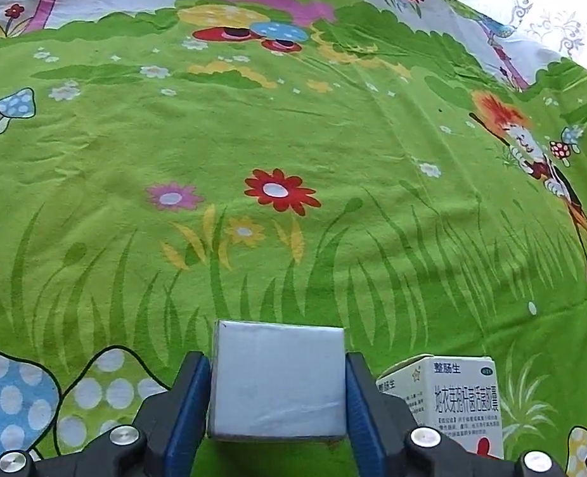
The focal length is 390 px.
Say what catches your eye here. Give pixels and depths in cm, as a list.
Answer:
- printed medicine box [460, 408]: 13.2 cm
- plain white box [277, 379]: 10.5 cm

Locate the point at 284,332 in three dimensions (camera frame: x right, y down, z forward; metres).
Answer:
(-0.002, 0.028, 0.112)

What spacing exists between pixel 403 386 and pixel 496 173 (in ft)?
0.82

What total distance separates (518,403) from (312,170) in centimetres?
19.0

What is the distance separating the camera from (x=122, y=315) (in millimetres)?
148

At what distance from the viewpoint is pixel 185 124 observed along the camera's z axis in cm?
22.1

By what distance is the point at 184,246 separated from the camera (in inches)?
6.95

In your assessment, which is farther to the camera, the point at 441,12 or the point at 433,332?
the point at 441,12

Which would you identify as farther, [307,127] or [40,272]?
[307,127]

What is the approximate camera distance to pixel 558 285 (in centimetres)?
26.6

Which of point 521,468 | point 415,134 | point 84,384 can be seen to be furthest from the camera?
point 415,134

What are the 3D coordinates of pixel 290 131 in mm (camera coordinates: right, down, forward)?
(-2, -69, 248)

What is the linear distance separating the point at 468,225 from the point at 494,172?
0.10 metres

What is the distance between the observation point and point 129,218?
17.4cm

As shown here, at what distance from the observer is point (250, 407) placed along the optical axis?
0.10m

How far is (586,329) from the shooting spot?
9.86 inches

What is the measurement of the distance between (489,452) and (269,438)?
95mm

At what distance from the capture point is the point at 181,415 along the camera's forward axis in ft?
0.28
